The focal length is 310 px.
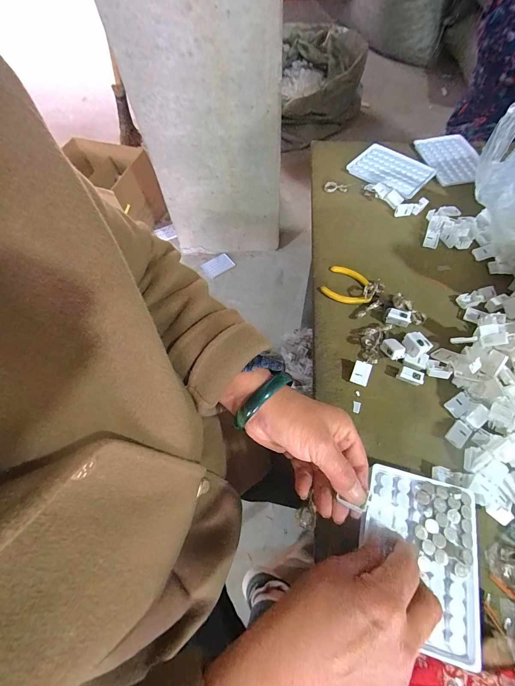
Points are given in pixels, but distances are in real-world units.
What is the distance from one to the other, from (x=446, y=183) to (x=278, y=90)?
541 millimetres

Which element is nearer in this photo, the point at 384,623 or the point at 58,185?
the point at 58,185

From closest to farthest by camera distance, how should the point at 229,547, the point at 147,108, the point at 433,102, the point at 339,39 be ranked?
1. the point at 229,547
2. the point at 147,108
3. the point at 339,39
4. the point at 433,102

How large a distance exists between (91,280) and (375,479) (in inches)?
11.75

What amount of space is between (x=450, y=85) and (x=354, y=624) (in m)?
2.252

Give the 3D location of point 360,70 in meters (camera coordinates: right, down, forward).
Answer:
(0.493, -1.311, 1.481)

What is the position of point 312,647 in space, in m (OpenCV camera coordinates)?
(0.035, 0.190, 0.192)

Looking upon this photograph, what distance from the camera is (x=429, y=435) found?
34.7 cm

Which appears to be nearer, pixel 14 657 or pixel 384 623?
pixel 14 657

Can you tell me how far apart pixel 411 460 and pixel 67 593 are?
12.54 inches

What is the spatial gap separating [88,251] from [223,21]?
816 mm

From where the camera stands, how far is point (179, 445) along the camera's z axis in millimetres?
229

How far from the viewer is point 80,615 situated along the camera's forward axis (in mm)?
155

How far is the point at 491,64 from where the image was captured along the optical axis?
68.2 centimetres

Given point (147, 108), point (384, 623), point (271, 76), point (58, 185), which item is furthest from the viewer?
point (147, 108)

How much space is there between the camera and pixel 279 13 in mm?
656

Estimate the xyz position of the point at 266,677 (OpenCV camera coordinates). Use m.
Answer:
(0.006, 0.203, 0.187)

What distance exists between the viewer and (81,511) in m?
0.172

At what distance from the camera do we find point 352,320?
1.357 ft

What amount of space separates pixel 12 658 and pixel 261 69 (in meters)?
1.027

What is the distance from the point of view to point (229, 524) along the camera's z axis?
1.165 feet

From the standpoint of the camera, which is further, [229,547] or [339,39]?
[339,39]

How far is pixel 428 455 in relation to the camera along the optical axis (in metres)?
0.336
